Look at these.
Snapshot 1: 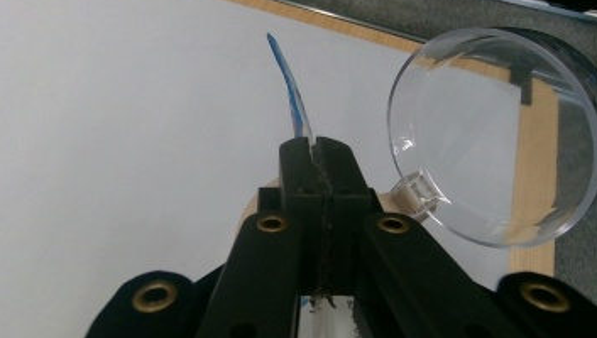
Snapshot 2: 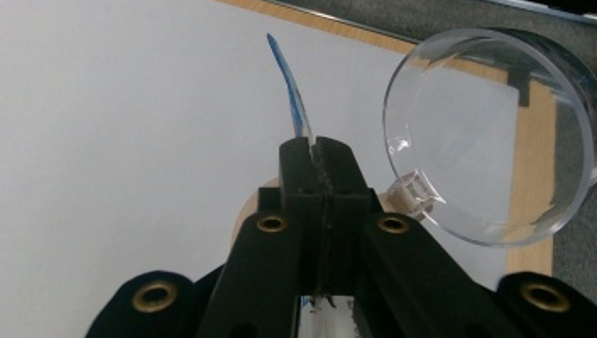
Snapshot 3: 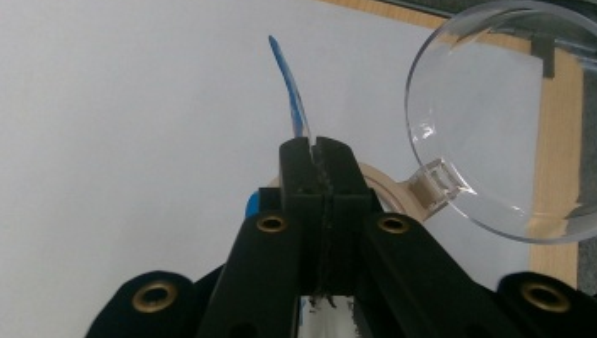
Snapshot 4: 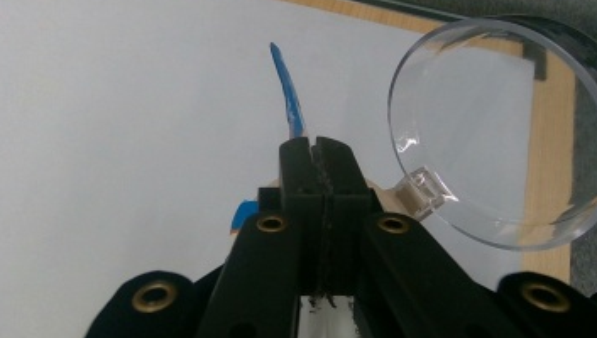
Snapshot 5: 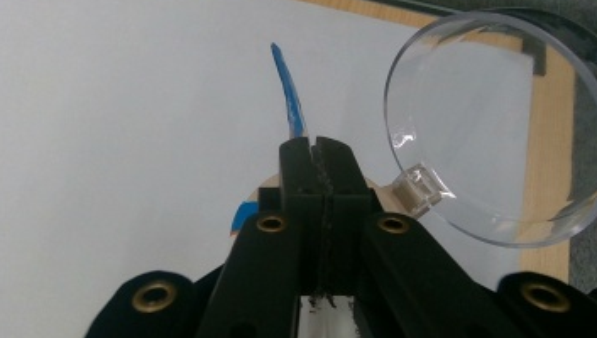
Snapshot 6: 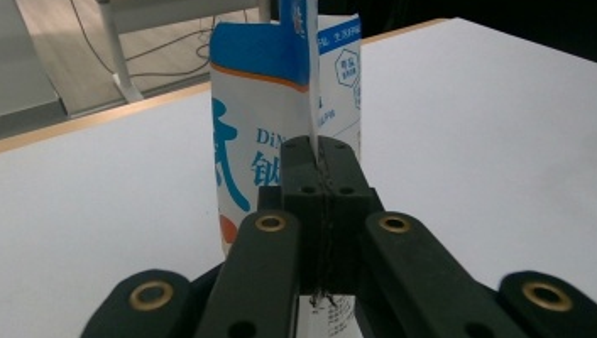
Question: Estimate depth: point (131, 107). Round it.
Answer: about 15 inches

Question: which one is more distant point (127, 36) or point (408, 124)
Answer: point (127, 36)

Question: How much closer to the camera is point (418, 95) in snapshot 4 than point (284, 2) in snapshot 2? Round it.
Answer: 41 inches

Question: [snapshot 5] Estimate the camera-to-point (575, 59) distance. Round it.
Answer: about 3 inches

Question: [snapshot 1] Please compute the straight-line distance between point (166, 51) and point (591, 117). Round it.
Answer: about 12 inches

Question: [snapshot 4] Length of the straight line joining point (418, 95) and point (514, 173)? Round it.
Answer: about 7 inches

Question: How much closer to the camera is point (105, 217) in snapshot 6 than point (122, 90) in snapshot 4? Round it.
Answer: 2 inches

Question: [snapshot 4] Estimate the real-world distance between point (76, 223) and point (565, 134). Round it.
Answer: about 15 inches

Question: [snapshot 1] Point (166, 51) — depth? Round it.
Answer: about 13 inches

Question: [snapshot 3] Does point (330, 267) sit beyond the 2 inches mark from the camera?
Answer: yes

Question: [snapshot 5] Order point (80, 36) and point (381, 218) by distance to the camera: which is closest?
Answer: point (381, 218)

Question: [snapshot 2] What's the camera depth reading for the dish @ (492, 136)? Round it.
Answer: about 13 inches

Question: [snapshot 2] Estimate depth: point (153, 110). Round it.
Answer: about 12 inches

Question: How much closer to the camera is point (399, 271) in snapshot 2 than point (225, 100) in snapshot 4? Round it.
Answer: 9 inches

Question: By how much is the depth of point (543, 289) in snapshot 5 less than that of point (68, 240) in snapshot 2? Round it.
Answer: 7 inches

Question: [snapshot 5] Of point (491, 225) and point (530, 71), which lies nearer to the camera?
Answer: point (491, 225)

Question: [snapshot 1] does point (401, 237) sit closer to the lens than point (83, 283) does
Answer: yes

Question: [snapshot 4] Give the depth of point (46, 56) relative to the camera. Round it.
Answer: about 12 inches

